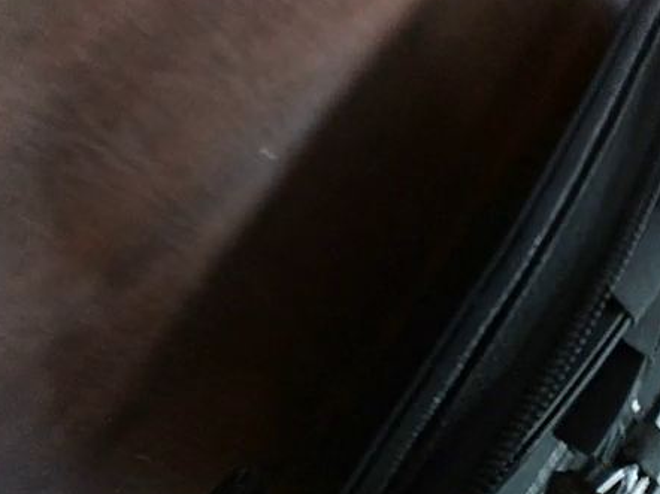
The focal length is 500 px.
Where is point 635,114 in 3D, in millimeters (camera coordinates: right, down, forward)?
(53, -24, 74)

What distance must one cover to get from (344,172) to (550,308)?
0.157ft

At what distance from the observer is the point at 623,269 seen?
2.90 inches

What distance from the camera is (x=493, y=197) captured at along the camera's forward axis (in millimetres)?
115

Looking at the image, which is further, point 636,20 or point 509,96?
point 509,96

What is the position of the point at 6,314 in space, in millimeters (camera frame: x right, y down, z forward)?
(-59, 12, 78)

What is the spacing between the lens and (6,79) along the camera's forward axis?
0.234 ft

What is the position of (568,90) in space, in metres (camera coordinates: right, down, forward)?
(0.063, -0.042, 0.119)

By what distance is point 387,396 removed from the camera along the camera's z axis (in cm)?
11.3

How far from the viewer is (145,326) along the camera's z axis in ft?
0.292

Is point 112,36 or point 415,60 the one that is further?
point 415,60

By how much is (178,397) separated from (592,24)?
14.1 centimetres

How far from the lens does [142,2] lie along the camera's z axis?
7.8cm

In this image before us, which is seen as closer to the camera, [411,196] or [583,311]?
[583,311]

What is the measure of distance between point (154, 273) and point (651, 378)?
0.165 m

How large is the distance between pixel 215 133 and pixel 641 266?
81 mm

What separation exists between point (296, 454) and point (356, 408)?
0.017m

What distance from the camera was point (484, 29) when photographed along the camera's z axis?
10.5 cm

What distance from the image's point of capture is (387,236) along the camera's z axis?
4.15 inches

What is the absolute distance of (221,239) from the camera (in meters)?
0.092

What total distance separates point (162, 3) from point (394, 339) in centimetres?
8.4
